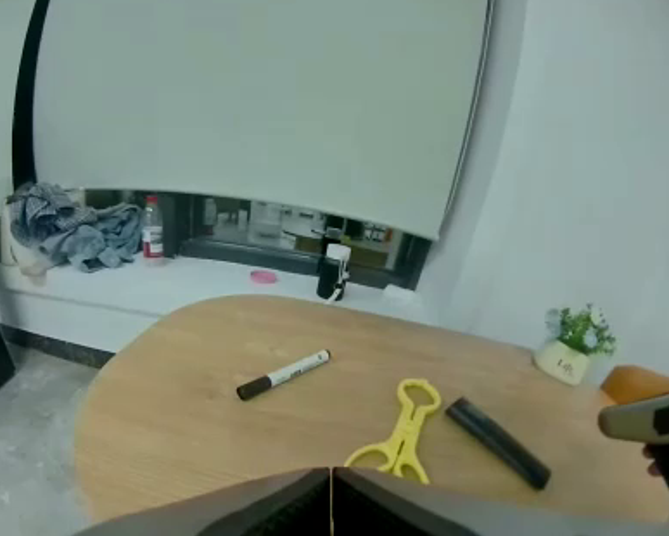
Seen from the camera, pixel column 484, row 146 lies further off than pixel column 360, row 484 by about 59.2 cm.
Seen from the camera, pixel column 201, row 251 lies further off than pixel column 484, row 376 by about 54.1 cm.
Seen from the camera, pixel column 412, row 159 lies further off than pixel column 90, row 389 by about 53.8 cm.
In camera coordinates, pixel column 533, row 445 has a depth of 24.3 cm.
The estimated distance from pixel column 201, row 251 to pixel column 360, row 484 is 101.0 cm.
Measured point to point, pixel column 412, row 159 and pixel column 533, row 445 are 72.3 cm apart.
